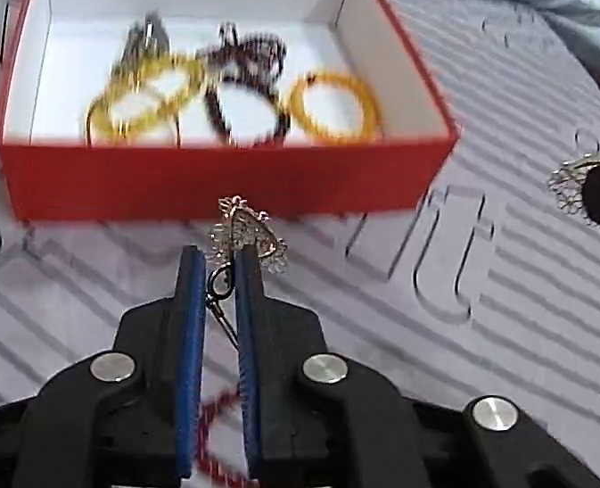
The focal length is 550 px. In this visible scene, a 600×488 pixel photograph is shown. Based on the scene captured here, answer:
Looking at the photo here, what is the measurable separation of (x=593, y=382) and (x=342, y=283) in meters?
0.17

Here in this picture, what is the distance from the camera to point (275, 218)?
11.70 inches

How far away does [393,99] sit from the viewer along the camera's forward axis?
336 millimetres

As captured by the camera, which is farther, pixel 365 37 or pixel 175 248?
pixel 365 37

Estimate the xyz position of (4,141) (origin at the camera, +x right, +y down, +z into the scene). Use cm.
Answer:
(-12.3, -3.9, 20.2)

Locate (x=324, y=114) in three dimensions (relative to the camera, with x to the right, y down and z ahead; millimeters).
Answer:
(16, -83, 349)

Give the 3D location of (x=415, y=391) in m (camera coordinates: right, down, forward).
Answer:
(0.059, 0.076, 0.267)

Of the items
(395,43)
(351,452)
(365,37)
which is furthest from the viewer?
(365,37)

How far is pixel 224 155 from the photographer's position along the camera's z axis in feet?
0.78

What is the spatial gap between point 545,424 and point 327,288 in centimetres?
14.7

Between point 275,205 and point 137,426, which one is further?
point 275,205

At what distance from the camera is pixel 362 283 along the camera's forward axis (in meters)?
0.29

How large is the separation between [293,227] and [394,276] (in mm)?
62

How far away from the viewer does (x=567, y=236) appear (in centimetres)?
34.6

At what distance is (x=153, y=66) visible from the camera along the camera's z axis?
32.9 cm

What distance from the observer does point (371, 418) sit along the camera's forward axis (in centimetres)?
7.6

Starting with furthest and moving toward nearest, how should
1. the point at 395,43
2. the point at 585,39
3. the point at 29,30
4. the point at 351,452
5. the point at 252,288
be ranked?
the point at 585,39
the point at 395,43
the point at 29,30
the point at 252,288
the point at 351,452

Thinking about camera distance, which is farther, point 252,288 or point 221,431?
point 221,431

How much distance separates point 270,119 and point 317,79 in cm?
5.5

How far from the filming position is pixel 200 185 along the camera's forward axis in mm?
254

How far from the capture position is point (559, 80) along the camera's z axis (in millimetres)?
445

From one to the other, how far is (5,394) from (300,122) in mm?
232

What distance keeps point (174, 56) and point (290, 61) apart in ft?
0.27
